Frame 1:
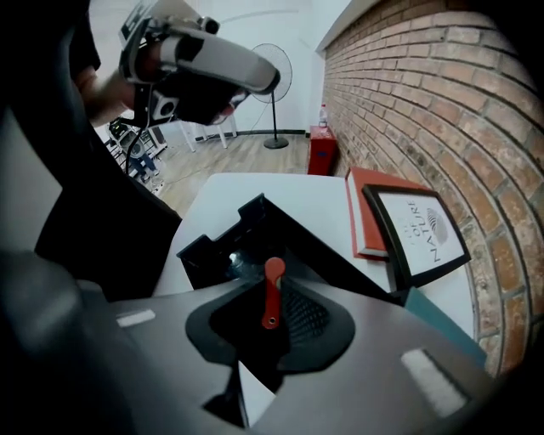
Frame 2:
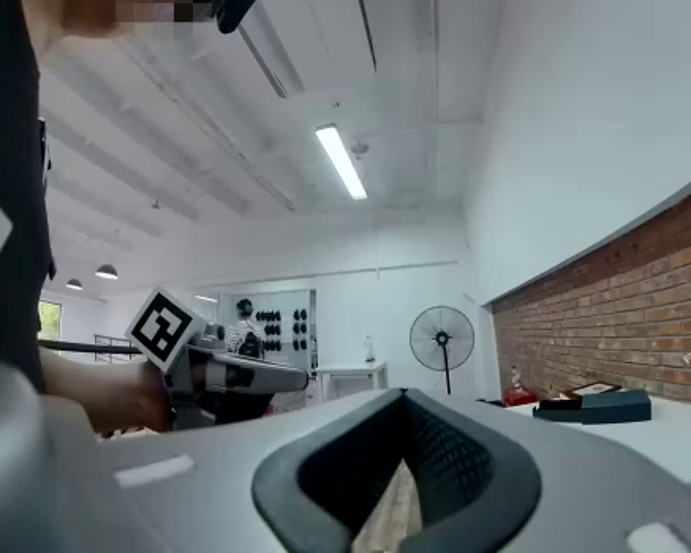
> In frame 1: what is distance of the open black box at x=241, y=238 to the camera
Measured from the camera, the open black box at x=241, y=238 is 17.1 cm away.
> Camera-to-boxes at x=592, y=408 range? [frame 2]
The estimated depth of the boxes at x=592, y=408 from the camera is 45.3 cm.
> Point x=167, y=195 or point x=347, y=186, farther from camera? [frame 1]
Given point x=167, y=195 and point x=347, y=186, the farther one from the lens is point x=167, y=195.
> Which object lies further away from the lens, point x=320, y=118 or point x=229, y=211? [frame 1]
Of the pair point x=320, y=118 and point x=229, y=211, the one farther out is point x=320, y=118.
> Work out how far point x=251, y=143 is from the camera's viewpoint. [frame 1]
The estimated depth of point x=251, y=143 from the camera is 208.1 cm.
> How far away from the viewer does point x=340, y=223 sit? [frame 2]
The distance between the lens and point x=340, y=223 is 408.0 cm.
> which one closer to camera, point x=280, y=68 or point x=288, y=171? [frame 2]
Out of point x=280, y=68 and point x=288, y=171, closest to the camera is point x=280, y=68.
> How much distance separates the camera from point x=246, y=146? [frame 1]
The depth of point x=246, y=146 is 201.6 cm.
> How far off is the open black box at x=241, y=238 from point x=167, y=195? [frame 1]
Point x=167, y=195 and the open black box at x=241, y=238 sit about 195.1 cm from each other.
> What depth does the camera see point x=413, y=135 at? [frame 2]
Point x=413, y=135 is at a depth of 227.2 cm.
